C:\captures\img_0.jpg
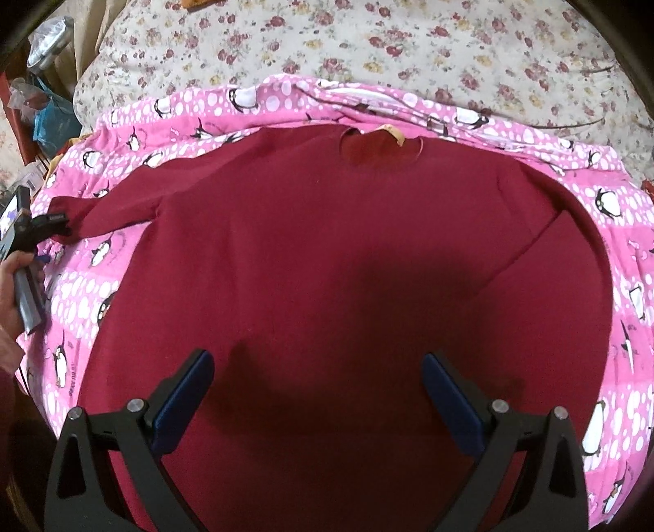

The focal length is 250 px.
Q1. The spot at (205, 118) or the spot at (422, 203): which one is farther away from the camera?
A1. spot at (205, 118)

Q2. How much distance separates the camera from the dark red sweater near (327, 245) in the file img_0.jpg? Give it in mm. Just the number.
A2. 168

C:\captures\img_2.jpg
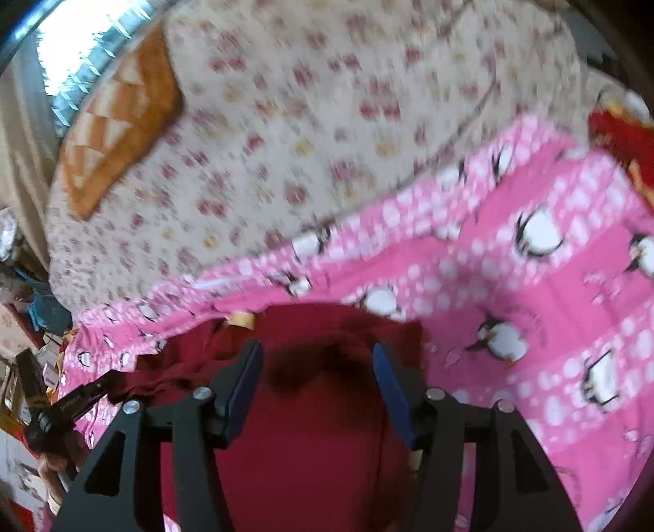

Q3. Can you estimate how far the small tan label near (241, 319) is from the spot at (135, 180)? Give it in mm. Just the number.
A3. 320

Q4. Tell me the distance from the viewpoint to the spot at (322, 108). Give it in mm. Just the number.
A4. 261

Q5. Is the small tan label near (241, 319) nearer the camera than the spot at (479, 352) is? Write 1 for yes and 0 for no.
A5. 0

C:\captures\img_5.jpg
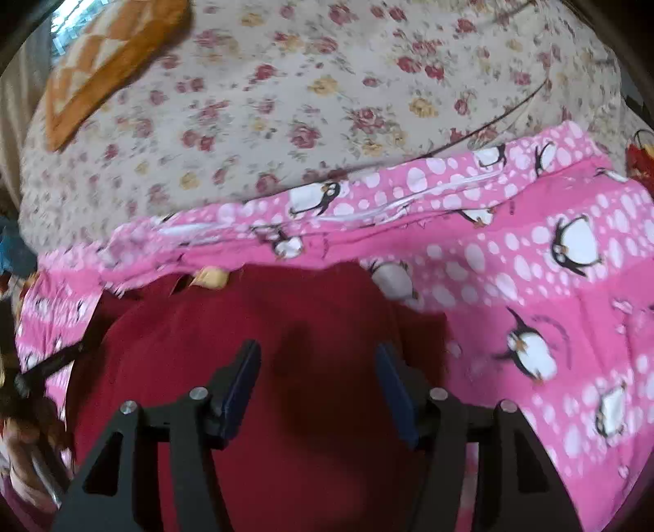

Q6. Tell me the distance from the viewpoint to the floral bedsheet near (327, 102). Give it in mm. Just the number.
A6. 200

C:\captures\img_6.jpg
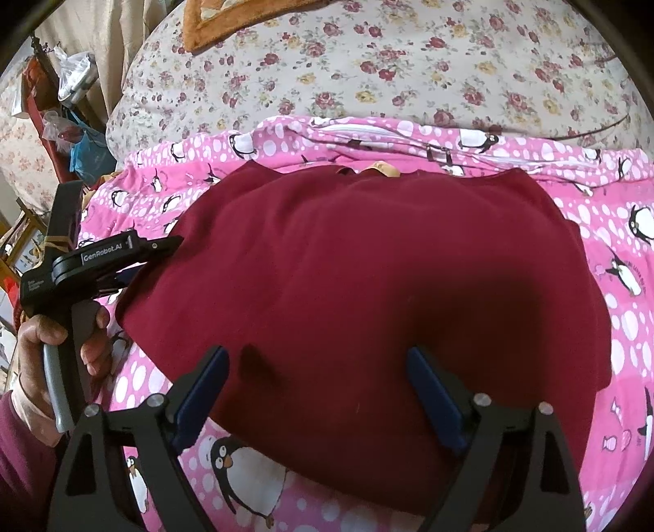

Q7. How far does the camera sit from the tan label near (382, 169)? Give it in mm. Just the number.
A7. 237

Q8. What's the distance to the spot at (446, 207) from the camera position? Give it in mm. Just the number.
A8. 160

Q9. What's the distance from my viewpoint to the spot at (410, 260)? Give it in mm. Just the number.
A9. 140

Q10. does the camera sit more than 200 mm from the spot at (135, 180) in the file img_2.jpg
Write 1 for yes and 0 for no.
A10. 1

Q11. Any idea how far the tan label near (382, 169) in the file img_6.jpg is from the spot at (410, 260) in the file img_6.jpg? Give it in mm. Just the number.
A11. 143

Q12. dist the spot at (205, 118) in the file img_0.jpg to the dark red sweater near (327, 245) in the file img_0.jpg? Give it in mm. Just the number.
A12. 334

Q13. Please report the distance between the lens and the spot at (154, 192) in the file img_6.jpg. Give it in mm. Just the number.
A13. 460

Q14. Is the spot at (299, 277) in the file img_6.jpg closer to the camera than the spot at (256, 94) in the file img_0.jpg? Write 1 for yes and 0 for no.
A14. 1

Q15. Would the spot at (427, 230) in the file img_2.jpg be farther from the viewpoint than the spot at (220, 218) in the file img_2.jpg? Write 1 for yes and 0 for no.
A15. 0

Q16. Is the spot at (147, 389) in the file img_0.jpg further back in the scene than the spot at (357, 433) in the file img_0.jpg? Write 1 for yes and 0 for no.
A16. 1

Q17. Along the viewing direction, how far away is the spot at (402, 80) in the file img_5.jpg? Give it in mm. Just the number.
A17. 178

